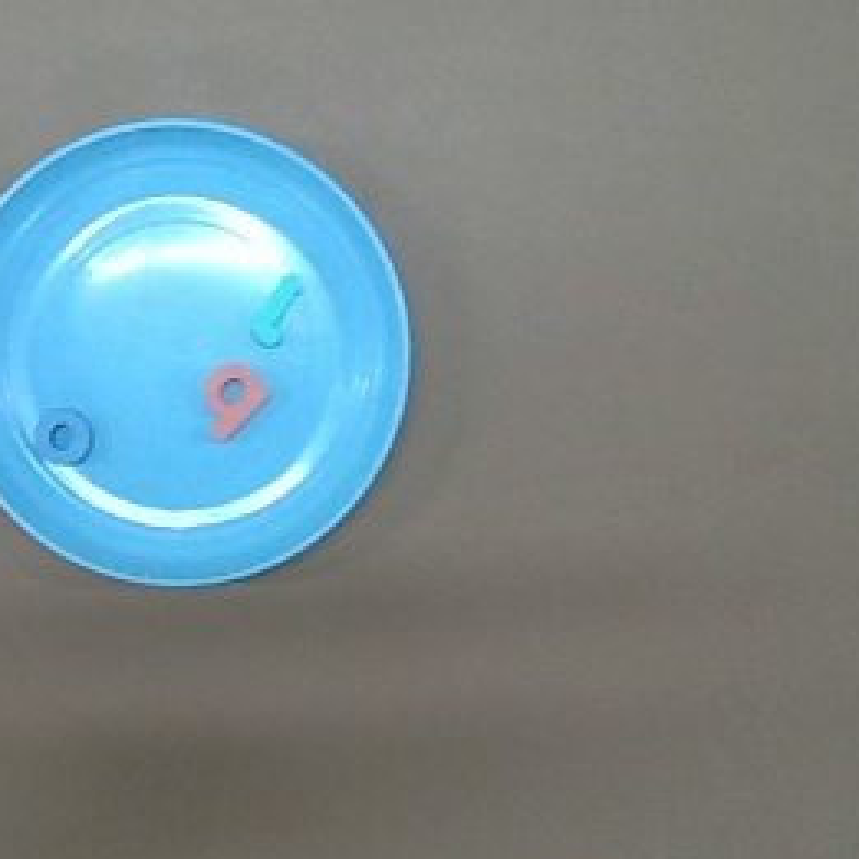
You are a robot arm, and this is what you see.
Q: Not the length, the width: how wide is the blue plate? Answer in a sentence.
A: The real width of the blue plate is roughly 0.199 meters.
